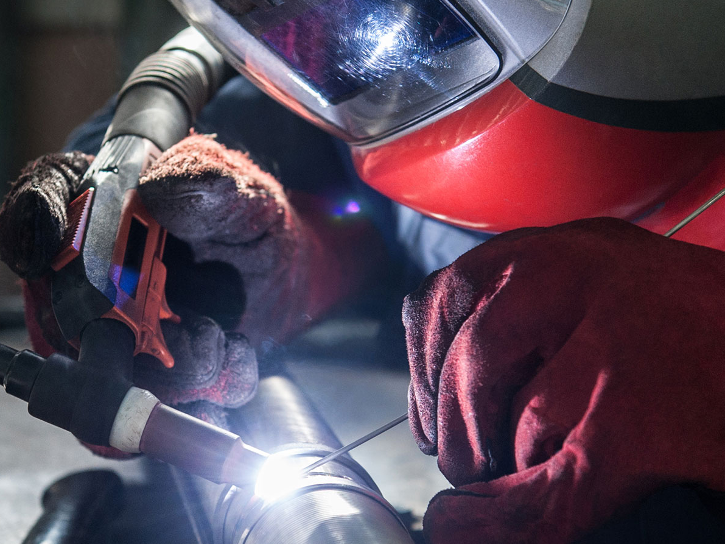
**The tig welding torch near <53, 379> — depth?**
469 mm

